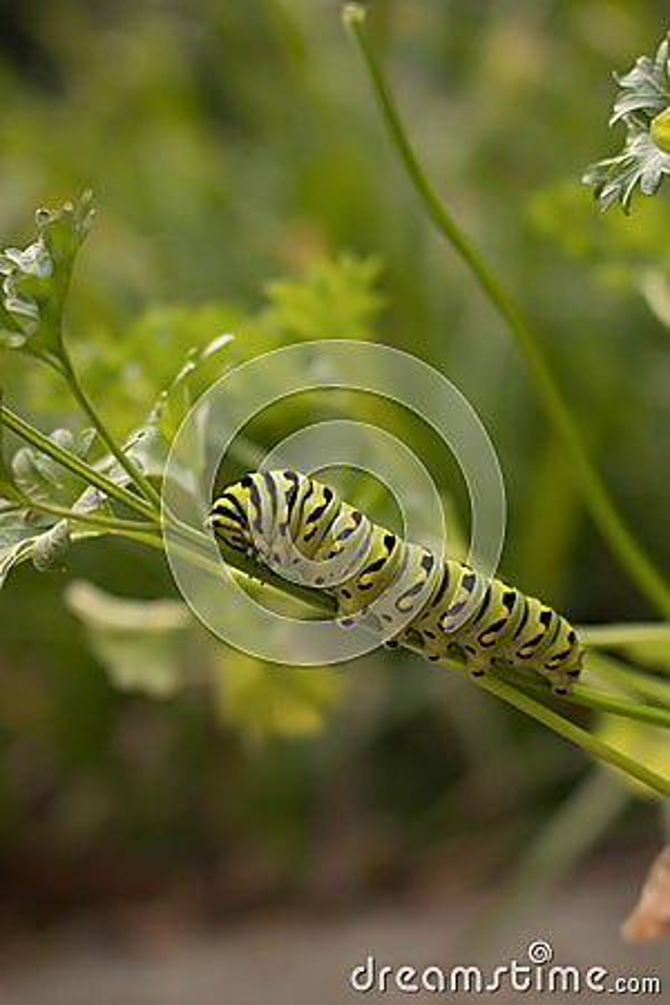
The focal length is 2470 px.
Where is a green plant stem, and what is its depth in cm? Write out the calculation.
Location: (110, 438)
Opposite edges: (63, 356), (159, 510)
Size in pixels = sqrt((159 - 63)**2 + (510 - 356)**2) = 181 px
Actual size ~ 1.9 cm
Distance from the camera = focal length * actual size / size in pixels = 2470 * 1.9 / 181 = 25.9 cm
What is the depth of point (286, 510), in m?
0.253
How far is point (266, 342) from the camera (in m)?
0.339
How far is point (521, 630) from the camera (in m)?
0.261
